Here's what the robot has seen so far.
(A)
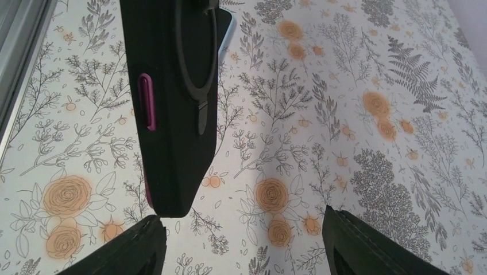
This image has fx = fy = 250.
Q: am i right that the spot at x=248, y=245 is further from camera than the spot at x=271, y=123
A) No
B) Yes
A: A
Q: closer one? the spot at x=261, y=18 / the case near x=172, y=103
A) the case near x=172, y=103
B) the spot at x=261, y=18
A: A
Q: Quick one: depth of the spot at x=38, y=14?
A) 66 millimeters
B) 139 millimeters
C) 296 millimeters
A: C
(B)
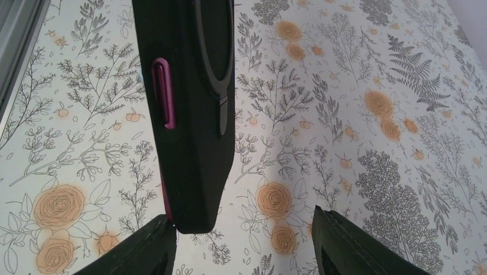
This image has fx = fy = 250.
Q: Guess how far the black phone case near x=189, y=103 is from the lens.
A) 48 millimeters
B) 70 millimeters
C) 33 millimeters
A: B
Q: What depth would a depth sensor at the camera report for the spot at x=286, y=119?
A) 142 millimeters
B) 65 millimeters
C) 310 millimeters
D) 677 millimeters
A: C
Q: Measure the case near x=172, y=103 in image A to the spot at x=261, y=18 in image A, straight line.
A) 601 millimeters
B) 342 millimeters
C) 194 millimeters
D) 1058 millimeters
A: B
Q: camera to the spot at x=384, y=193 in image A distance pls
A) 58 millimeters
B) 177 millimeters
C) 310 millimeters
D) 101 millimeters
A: C
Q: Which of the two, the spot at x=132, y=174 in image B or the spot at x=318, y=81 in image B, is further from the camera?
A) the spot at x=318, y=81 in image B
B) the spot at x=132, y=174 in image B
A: A
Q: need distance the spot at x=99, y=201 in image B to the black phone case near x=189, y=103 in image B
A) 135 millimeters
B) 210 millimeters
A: B
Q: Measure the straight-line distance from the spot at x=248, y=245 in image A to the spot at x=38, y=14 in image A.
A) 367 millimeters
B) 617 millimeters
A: A
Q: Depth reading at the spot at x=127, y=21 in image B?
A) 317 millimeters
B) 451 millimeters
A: A
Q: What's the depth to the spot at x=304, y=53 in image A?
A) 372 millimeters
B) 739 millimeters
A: A
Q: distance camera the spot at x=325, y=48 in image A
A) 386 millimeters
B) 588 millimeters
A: A
